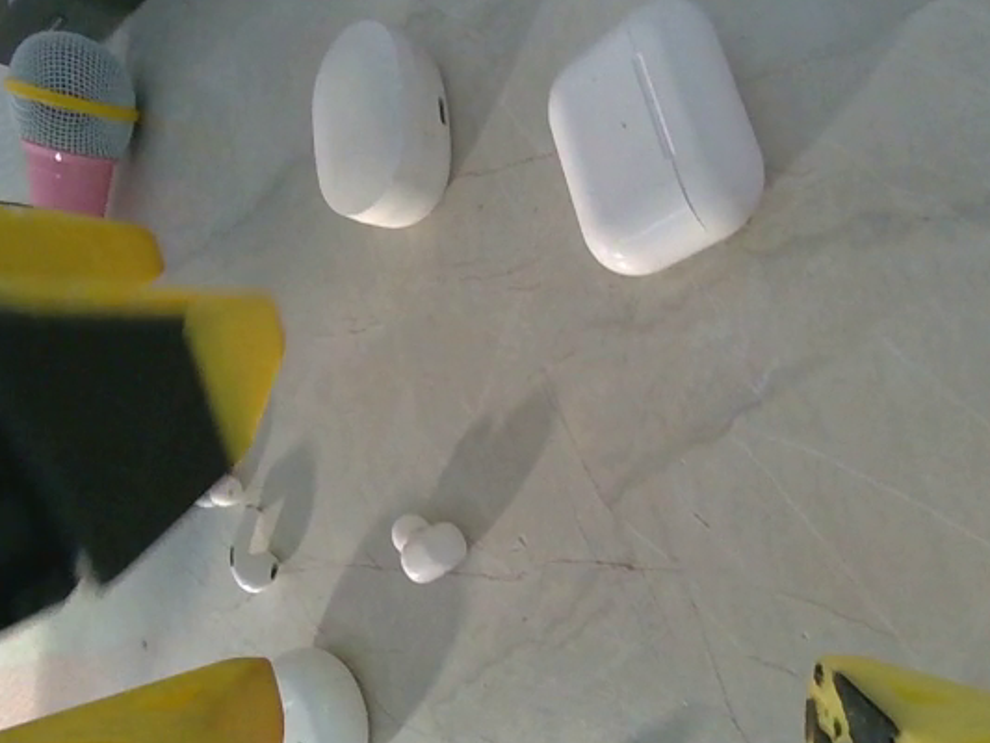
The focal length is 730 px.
> From the camera's view, which way, right or left, would the gripper need to slide to meet the pink toy microphone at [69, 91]?
Left.
> Does dragging the pink toy microphone rightward take it away from the middle of the image?
No.
